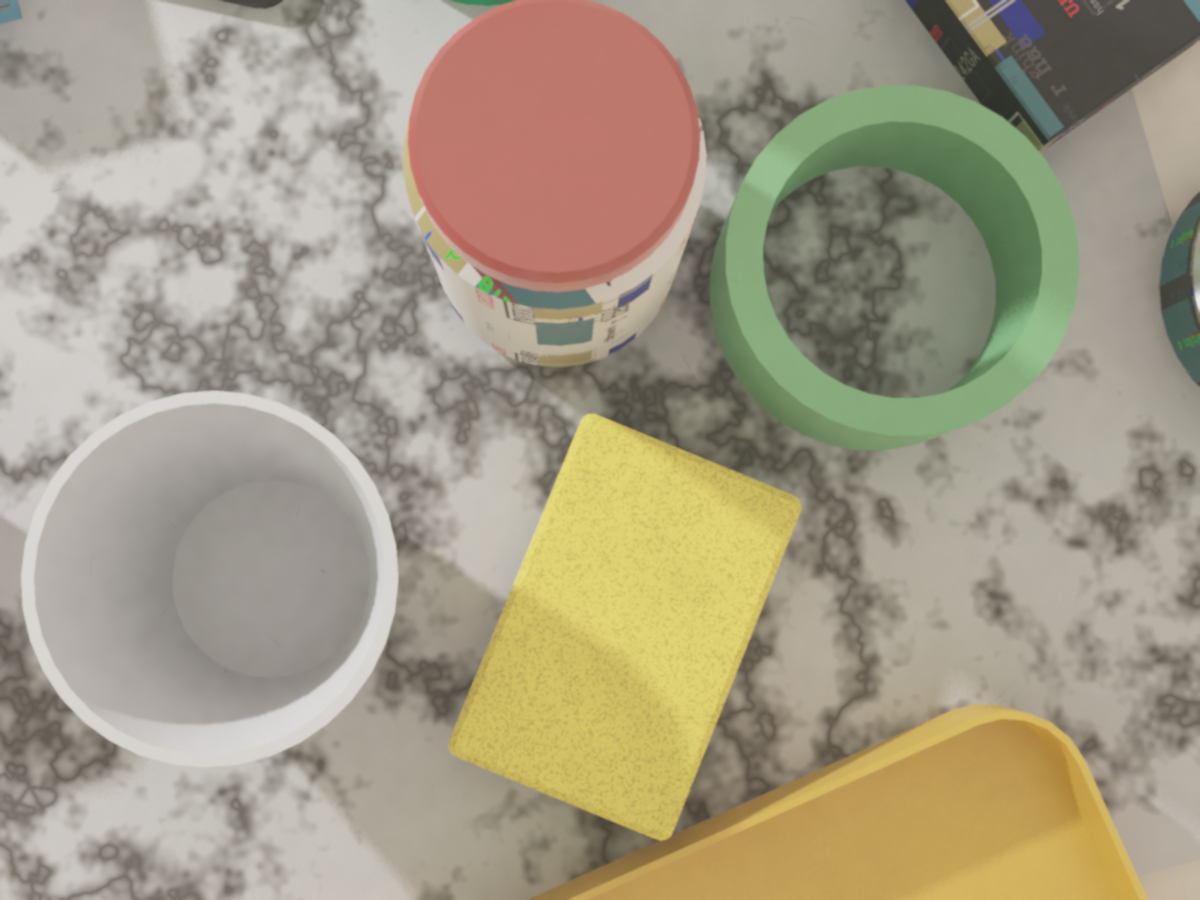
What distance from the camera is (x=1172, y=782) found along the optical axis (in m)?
0.48

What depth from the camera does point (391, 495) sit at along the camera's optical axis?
18.95 inches

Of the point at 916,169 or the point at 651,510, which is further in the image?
the point at 916,169

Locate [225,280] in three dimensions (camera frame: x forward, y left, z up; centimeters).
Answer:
(48.5, 11.1, 5.0)

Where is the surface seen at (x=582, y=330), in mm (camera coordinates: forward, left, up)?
(415, 4, 30)

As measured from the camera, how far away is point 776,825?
0.47 metres

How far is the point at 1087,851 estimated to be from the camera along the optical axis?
0.47m

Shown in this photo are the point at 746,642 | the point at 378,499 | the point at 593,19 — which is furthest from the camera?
the point at 746,642

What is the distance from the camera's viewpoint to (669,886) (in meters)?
0.47

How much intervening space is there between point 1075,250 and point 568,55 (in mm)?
161

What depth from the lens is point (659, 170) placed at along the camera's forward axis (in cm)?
36.2

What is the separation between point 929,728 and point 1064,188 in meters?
0.17

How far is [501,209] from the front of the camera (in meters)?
0.36

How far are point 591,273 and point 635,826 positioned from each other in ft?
0.53

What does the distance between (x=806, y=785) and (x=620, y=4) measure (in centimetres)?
23.8

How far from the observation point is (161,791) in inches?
18.61
